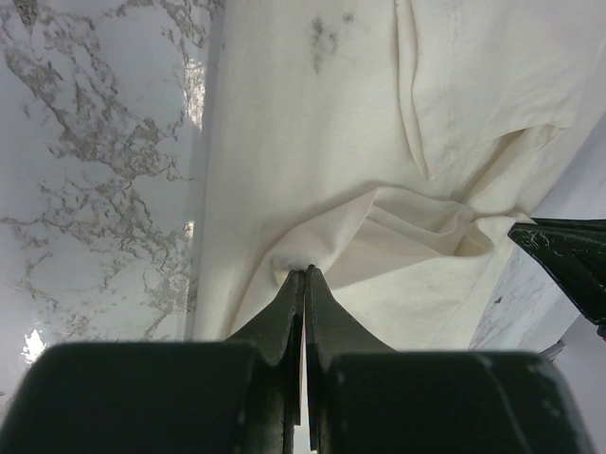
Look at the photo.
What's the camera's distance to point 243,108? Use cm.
12.6 cm

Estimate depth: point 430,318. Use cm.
26.4 cm

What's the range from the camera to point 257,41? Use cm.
11.6 cm

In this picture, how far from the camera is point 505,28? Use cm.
15.7 cm

